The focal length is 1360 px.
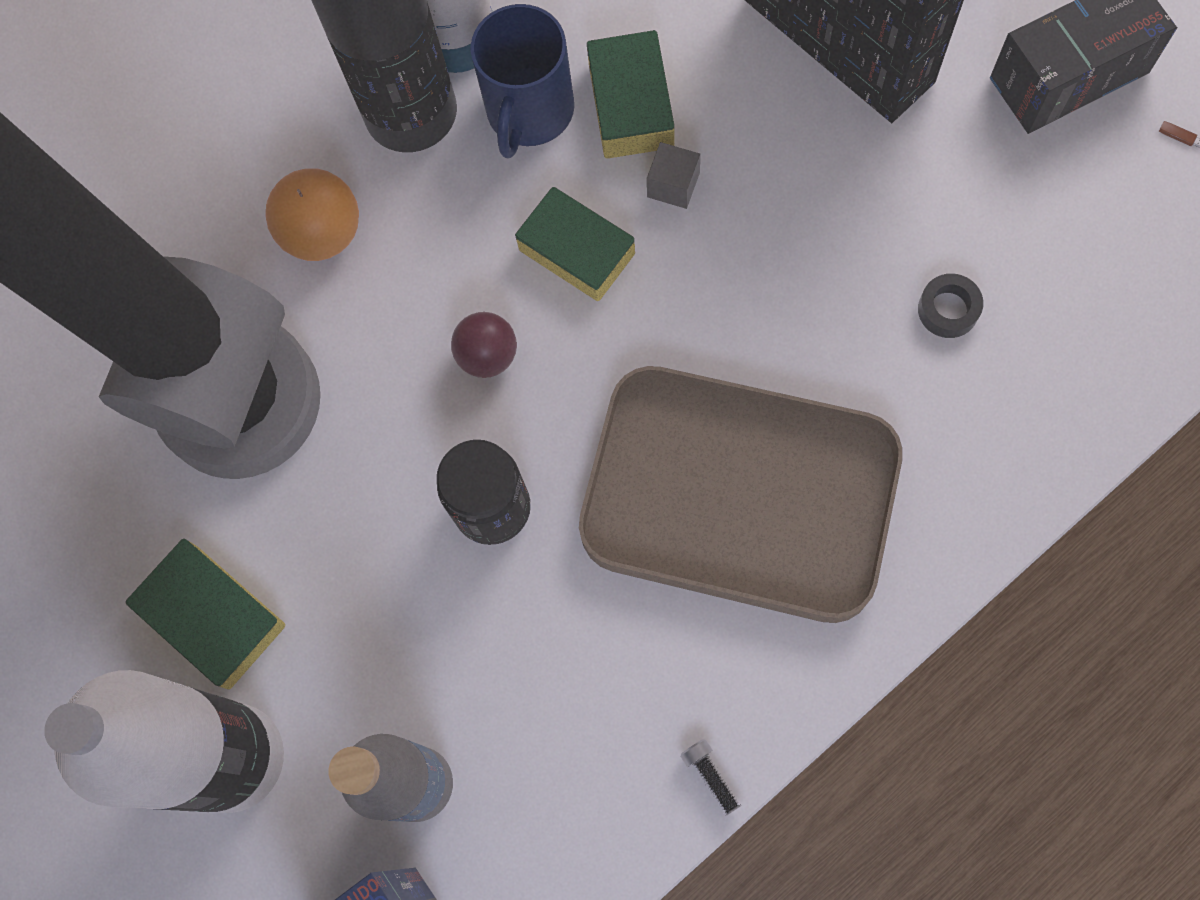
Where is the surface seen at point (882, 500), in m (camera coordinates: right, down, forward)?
(0.237, 0.042, 1.144)

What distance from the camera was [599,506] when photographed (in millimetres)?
1156

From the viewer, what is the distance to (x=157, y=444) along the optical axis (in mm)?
1195

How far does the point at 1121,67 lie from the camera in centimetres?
119.3

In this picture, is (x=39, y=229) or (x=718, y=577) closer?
(x=39, y=229)

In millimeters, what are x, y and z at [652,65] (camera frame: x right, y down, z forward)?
(47, -346, 1226)

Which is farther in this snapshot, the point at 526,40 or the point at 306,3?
the point at 306,3

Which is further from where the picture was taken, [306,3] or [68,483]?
[306,3]

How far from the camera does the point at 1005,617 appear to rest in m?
1.920

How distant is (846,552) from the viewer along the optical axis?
3.719 feet

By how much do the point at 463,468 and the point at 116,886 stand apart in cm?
43.9

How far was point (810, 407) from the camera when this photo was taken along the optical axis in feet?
3.783

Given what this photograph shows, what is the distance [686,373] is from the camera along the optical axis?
115.7cm

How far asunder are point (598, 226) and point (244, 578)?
1.411ft

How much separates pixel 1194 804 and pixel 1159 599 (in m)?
0.279

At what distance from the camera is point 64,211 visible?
0.845 m

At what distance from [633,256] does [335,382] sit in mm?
288
